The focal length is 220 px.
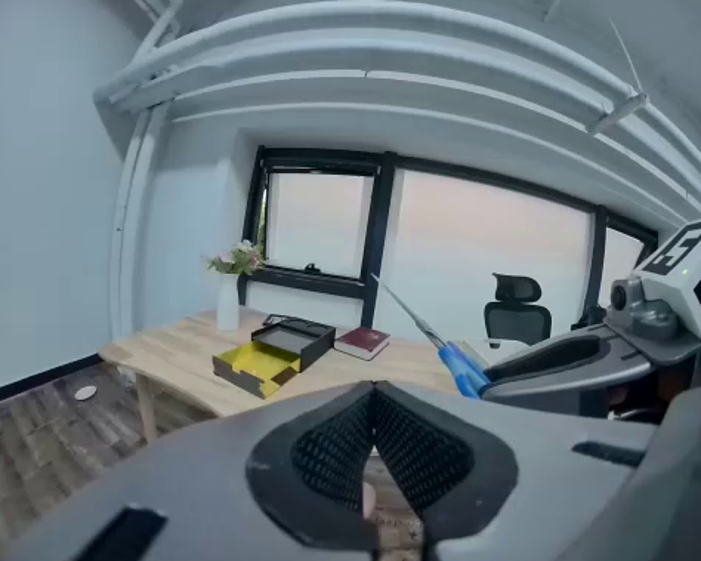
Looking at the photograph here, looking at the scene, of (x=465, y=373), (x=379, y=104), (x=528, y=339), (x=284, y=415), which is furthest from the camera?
(x=379, y=104)

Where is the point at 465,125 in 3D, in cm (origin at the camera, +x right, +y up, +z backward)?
(61.1, 84.9, -97.2)

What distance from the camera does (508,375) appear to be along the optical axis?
0.430 feet

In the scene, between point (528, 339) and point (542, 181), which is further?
point (542, 181)

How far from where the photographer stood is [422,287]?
4.599 feet

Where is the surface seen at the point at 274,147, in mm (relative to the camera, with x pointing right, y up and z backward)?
(-557, 946, -1427)

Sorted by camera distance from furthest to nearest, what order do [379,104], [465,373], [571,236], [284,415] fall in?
[571,236] → [379,104] → [465,373] → [284,415]

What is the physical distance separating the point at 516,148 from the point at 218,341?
5.628 feet

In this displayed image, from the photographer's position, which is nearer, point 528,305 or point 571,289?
point 528,305

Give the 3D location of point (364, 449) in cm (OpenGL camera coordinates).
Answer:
(0.5, -7.8, -9.0)

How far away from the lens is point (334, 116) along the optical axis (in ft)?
3.528

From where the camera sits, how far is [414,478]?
0.224 feet

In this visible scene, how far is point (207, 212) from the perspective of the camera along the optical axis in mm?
1236

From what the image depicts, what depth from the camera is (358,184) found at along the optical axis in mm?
1467

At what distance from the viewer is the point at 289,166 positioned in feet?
4.684

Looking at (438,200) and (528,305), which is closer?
(528,305)

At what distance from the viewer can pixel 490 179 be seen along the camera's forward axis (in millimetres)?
1225

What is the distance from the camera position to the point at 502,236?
1.296 meters

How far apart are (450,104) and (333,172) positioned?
81.4 cm

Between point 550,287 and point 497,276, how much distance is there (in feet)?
2.386

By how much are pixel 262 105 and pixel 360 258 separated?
3.917ft

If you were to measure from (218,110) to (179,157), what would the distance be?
42.5cm

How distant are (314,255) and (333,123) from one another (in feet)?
2.897
